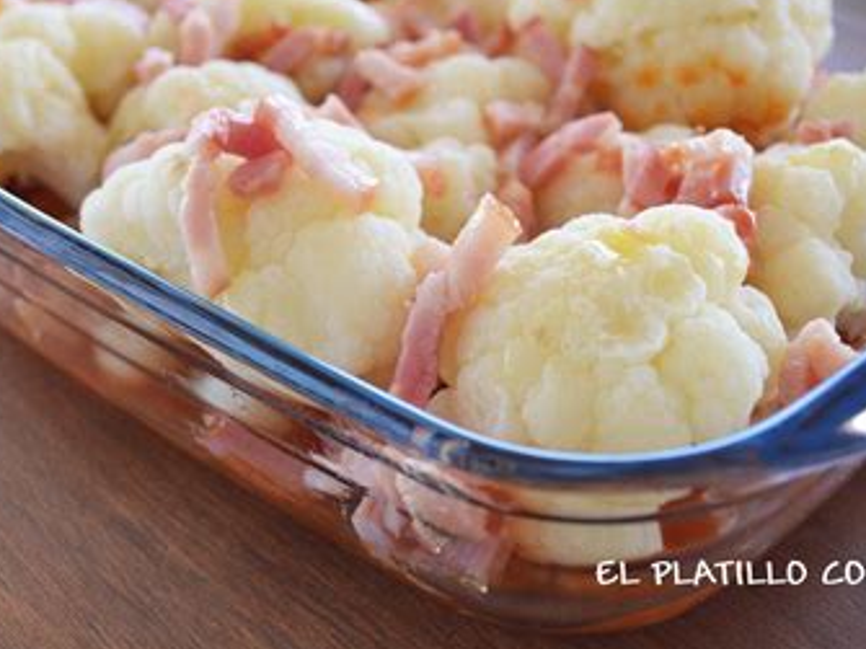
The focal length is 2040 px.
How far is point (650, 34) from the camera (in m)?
0.515
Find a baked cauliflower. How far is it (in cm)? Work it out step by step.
Position in the image: (277, 228)
Edges: (115, 171), (414, 277)
Apparent size = sqrt((414 - 115)^2 + (277 - 171)^2) = 317 px
Physical size: about 6.7 cm
Distance = focal length * physical size / apparent size = 2040 * 6.7 / 317 = 43.1 cm
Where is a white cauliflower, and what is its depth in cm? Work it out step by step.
Position in the image: (611, 355)
Edges: (513, 523), (738, 239)
Apparent size = sqrt((738 - 513)^2 + (523 - 239)^2) = 362 px
Physical size: about 7.2 cm
Distance = focal length * physical size / apparent size = 2040 * 7.2 / 362 = 40.6 cm
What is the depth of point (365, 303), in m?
0.421
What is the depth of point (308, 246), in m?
0.427
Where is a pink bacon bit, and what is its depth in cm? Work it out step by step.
Position in the image: (451, 296)
Edges: (396, 394), (500, 205)
Apparent size = sqrt((500 - 396)^2 + (394 - 205)^2) = 216 px
Physical size: about 4.4 cm
Distance = focal length * physical size / apparent size = 2040 * 4.4 / 216 = 41.6 cm
